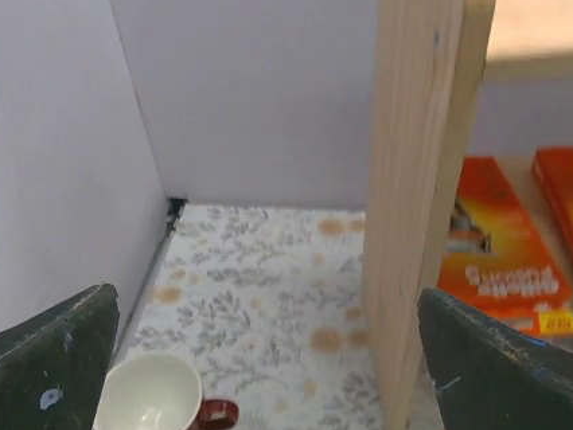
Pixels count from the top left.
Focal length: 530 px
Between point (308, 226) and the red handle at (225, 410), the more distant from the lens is point (308, 226).
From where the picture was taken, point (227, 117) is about 0.749 m away.
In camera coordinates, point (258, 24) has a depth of 0.656 m.
